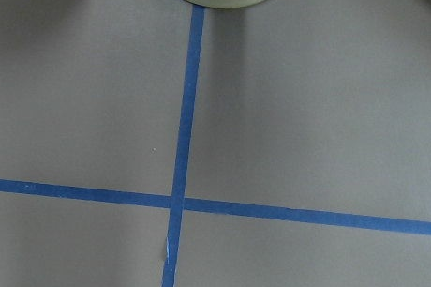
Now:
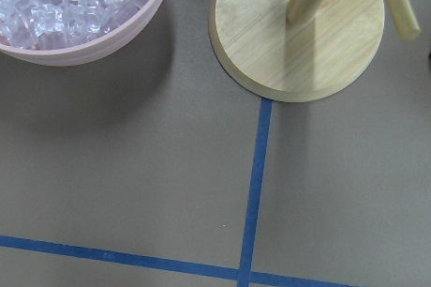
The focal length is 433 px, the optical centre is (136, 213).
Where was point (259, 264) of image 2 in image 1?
[192, 189]
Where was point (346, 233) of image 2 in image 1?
[286, 151]
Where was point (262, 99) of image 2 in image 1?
[194, 6]
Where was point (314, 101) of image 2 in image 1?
[250, 6]
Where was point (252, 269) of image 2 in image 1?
[185, 196]
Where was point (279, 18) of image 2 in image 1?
out of view
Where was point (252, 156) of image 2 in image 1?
[183, 70]
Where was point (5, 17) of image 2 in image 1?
out of view
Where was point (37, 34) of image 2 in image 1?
out of view
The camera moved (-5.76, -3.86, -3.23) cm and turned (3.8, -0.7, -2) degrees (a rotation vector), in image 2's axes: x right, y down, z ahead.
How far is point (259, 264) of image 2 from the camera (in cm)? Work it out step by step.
Same point in image 1: (192, 189)
Lens distortion: small
With the camera's turn undone = (192, 189) rotated by (-3.8, 0.7, 2) degrees = (198, 220)
Shift in x = 198 - 259 = -61 px
Pixels from centre = 198 - 136 = 62 px
Depth = (focal length * move right - pixels from centre * move ahead) / shift = (433 * (-5.76) - 62 * (-3.23)) / (-61) = (-2494.08 - (-200.26)) / (-61) = -2293.82 / (-61) = 37.6 cm
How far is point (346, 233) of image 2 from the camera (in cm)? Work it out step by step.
Same point in image 1: (286, 151)
Lens distortion: small
With the camera's turn undone = (286, 151) rotated by (-3.8, 0.7, 2) degrees = (292, 185)
Shift in x = 292 - 346 = -54 px
Pixels from centre = 292 - 136 = 156 px
Depth = (focal length * move right - pixels from centre * move ahead) / shift = (433 * (-5.76) - 156 * (-3.23)) / (-54) = (-2494.08 - (-503.88)) / (-54) = -1990.2 / (-54) = 36.9 cm
